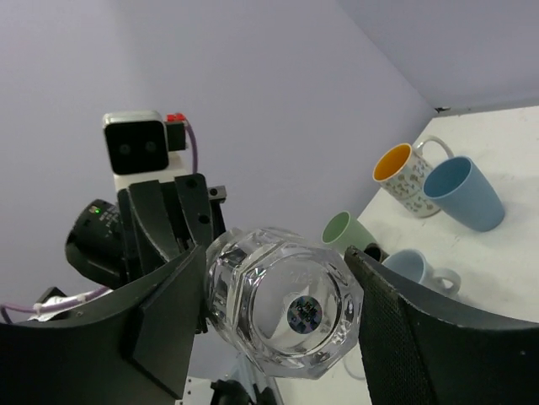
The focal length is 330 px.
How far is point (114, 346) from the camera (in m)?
0.07
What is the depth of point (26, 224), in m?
0.69
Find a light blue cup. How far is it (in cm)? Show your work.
Position in the image: (468, 202)
Opposite edges: (437, 167), (496, 226)
Span in pixels = sqrt((496 - 437)^2 + (226 - 167)^2) = 83 px
Real span ≈ 11.9 cm
Depth = focal length * real span / span in pixels = 330 * 11.9 / 83 = 47.3 cm
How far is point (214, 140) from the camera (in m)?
0.74
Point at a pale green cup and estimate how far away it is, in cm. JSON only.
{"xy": [343, 232], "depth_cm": 61.2}
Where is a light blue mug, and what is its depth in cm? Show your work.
Position in the image: (408, 263)
Opposite edges: (392, 254), (459, 288)
Span in pixels = sqrt((459 - 392)^2 + (288 - 254)^2) = 75 px
Real span ≈ 9.6 cm
Depth = focal length * real span / span in pixels = 330 * 9.6 / 75 = 42.2 cm
